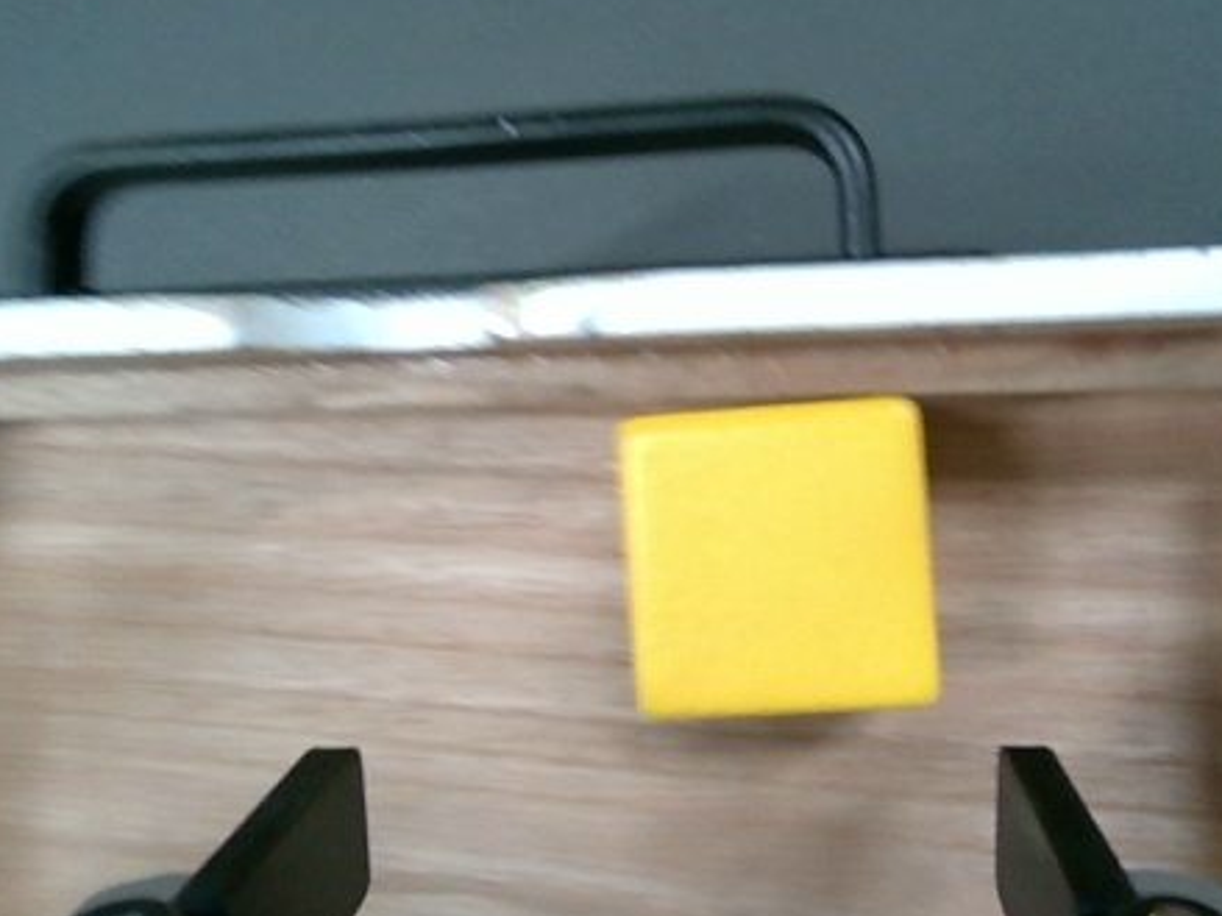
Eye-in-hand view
Prompt: Hooking the handle and towing it leftward across the picture would take it which way, away from the centre or toward the centre?
Response: away from the centre

Prompt: To move the view from the block located at (775,519) over to the handle, should the camera pan right or left?
Response: left

Prompt: Which is safer from a crop that removes the top part of the photo, the block located at (775,519) or the handle?
Response: the block

Prompt: Sorting the handle and the block located at (775,519) by pixel row counted from the top, smallest first, which ends up first in the list: the handle or the block located at (775,519)?
Response: the handle

